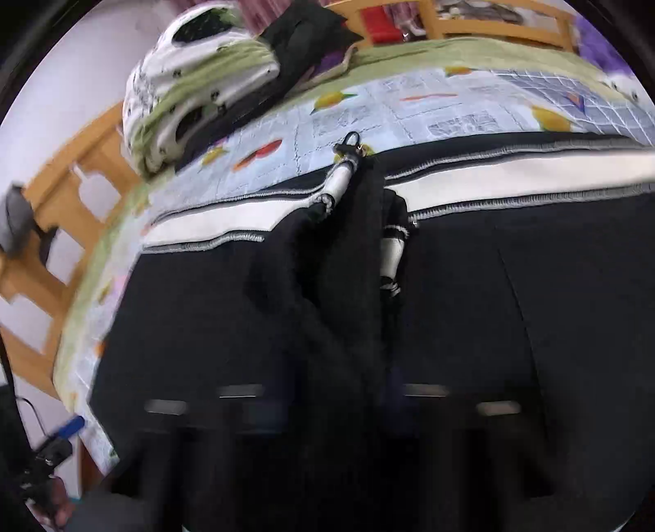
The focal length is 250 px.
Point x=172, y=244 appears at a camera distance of 0.210 m.
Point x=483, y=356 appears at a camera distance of 0.092 m.
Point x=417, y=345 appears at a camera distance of 0.107 m.
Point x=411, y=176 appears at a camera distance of 0.161 m.
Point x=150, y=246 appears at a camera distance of 0.227 m.
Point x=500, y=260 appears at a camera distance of 0.111 m.
